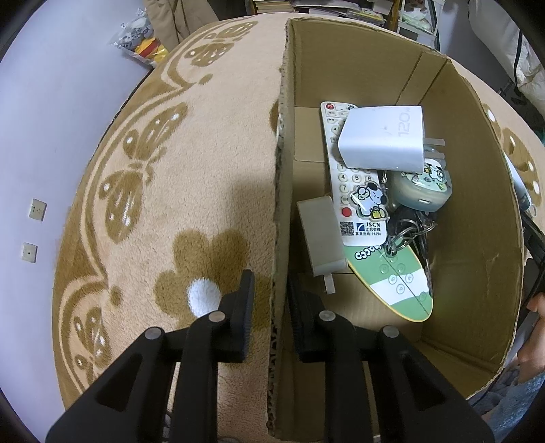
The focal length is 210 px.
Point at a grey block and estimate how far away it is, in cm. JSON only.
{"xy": [322, 244], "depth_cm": 12.7}
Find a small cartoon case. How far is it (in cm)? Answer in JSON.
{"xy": [422, 187], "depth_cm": 12.1}
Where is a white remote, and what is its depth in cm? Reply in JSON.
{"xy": [344, 177], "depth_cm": 15.4}
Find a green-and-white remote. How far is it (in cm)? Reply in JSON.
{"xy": [395, 283], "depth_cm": 14.7}
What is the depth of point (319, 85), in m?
0.164
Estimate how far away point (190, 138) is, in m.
0.211
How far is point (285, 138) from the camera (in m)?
0.072
